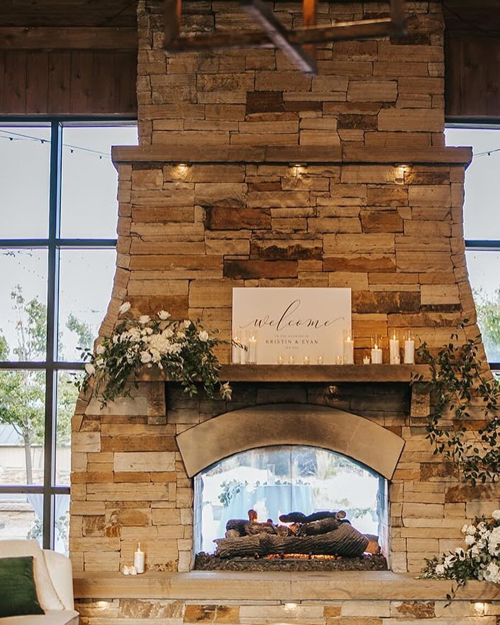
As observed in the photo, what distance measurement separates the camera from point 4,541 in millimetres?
5539

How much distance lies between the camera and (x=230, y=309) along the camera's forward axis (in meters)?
6.74

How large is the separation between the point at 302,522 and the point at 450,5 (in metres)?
3.90

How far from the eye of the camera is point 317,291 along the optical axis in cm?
671

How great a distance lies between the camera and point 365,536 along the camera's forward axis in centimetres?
670

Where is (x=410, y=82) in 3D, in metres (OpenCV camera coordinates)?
(1.15, -1.65, 6.92)

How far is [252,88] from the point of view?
695 centimetres

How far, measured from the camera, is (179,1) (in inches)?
108

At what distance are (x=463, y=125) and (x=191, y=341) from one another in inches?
115

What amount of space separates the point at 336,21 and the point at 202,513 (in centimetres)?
361

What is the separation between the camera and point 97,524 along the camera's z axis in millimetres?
6476

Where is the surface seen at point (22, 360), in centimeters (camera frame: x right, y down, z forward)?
(-176, 37, 758)

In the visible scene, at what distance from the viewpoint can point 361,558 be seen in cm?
652

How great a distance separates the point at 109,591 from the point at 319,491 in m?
1.61

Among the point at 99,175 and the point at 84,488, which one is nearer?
the point at 84,488

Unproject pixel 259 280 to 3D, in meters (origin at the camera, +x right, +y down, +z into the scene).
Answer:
(0.07, -0.22, 6.75)

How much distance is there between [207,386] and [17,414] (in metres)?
2.03

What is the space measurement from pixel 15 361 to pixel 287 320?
2.29m

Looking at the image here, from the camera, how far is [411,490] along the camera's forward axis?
21.1 feet

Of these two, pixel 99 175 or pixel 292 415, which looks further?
pixel 99 175

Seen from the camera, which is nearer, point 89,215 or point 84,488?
point 84,488
